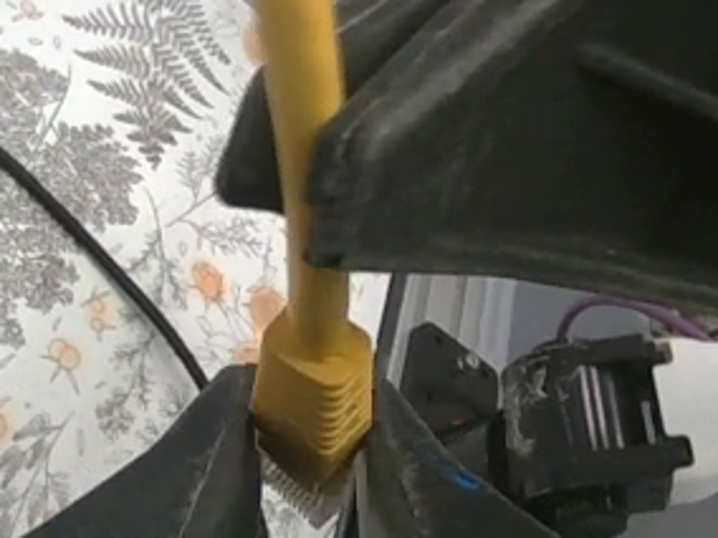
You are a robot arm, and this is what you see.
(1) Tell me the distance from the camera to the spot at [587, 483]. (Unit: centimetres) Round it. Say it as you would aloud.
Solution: forty-three centimetres
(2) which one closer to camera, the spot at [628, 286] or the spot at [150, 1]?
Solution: the spot at [628, 286]
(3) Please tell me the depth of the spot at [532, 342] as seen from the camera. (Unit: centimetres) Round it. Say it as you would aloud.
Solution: sixty-seven centimetres
